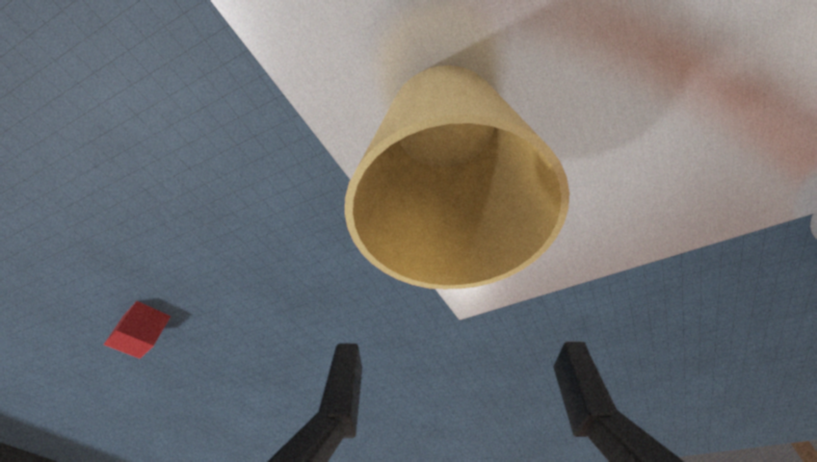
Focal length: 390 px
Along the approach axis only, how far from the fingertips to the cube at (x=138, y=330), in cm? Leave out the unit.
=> 11.8
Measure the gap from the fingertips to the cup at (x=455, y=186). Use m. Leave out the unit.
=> 0.119
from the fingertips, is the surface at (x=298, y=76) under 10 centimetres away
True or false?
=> False.
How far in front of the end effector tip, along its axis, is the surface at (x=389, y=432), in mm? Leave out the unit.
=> 135
